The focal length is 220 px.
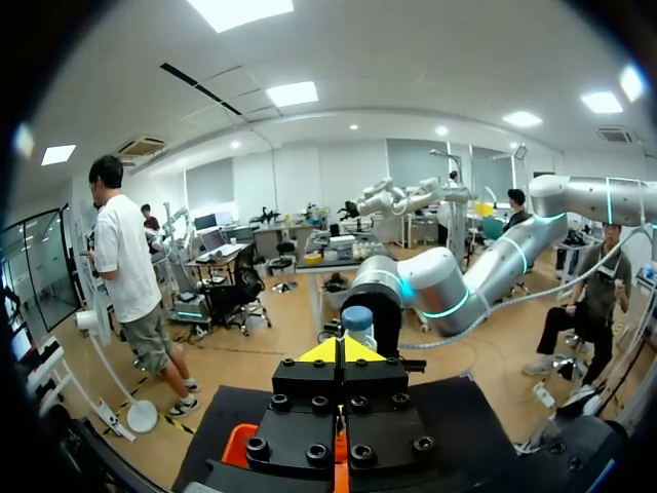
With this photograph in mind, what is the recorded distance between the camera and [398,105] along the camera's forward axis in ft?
8.96

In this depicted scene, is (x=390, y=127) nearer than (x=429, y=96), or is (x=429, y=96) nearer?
(x=429, y=96)

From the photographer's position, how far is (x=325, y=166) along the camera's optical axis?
4.56m

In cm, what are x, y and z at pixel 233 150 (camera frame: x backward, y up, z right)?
(-396.4, 233.1, -229.7)

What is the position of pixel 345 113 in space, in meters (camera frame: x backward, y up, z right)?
(-2.886, 2.249, 0.107)

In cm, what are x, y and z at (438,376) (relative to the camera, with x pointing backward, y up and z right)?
(-128.1, -86.0, 72.1)

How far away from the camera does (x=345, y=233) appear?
221.0 centimetres

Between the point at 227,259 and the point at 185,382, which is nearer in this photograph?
the point at 185,382

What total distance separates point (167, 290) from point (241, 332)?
2.29 m

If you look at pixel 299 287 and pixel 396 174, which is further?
pixel 396 174

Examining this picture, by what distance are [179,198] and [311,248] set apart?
17.028 feet

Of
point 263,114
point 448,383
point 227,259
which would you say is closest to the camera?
point 448,383

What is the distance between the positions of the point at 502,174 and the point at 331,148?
186.18 inches

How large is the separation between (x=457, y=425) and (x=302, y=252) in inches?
144.95

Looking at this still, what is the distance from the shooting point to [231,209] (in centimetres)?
484.7

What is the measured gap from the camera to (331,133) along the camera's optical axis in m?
3.90

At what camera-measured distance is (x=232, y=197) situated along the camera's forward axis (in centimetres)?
477.2

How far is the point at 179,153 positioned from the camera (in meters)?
3.00

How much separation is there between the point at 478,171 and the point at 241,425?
20.741ft

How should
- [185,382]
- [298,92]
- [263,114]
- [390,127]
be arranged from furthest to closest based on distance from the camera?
[390,127]
[263,114]
[298,92]
[185,382]

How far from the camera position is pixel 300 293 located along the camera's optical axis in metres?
2.86

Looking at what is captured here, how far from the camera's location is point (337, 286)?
2.31m

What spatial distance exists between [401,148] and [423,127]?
1007 millimetres
